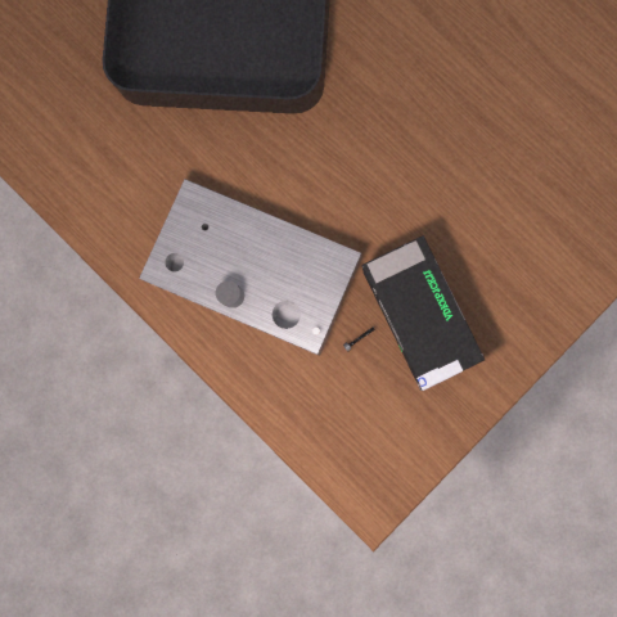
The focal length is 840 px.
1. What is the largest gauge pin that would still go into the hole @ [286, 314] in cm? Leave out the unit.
2.8
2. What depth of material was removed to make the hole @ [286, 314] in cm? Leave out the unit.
3.0
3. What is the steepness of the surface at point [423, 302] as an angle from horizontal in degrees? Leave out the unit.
0
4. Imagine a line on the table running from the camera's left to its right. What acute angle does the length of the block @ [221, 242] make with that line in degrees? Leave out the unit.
24
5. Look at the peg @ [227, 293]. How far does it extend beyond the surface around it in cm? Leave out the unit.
2.7
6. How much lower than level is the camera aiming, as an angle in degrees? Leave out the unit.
82
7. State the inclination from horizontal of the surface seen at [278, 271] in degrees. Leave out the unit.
0
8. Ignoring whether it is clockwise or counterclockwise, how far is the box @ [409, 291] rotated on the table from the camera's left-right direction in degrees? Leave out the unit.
65
